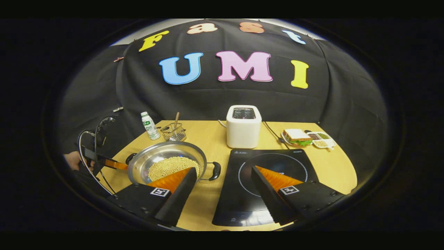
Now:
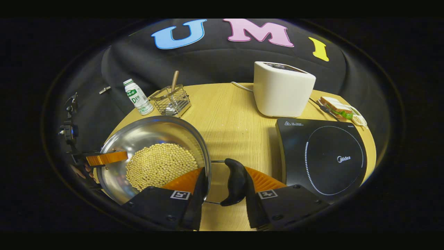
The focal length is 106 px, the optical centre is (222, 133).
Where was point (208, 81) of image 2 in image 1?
[202, 117]
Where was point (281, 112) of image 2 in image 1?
[238, 145]
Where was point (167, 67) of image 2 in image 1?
[171, 102]
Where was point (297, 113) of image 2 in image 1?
[254, 144]
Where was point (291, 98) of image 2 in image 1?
[245, 135]
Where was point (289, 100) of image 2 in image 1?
[244, 136]
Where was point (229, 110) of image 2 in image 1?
[209, 143]
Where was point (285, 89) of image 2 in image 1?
[239, 130]
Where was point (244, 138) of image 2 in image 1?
[213, 160]
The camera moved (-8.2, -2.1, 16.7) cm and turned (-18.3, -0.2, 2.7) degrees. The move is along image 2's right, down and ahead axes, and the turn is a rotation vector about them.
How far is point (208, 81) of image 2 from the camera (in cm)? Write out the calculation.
Match in image 1: (202, 117)
Lens distortion: too large to triangulate
Depth ≈ 58.3 cm
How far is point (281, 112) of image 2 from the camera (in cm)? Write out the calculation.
Match in image 1: (238, 145)
Lens distortion: too large to triangulate
Depth ≈ 23.8 cm
